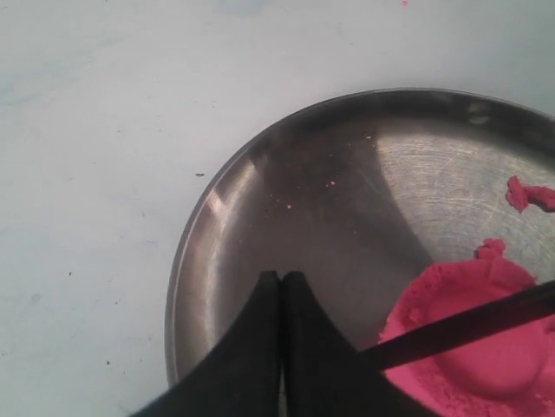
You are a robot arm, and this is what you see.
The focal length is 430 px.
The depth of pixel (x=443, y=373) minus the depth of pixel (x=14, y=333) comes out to -3.4 centimeters.
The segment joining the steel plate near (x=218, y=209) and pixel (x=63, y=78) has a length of 16.0 centimeters.
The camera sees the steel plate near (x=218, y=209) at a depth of 21.2 centimeters.
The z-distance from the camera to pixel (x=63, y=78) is 28.8 centimeters.
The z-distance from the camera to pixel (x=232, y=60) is 30.4 centimeters.
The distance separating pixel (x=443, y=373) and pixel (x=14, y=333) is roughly 17.1 centimeters.
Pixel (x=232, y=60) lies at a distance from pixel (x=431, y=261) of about 19.2 centimeters.
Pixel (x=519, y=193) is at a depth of 23.1 centimeters.
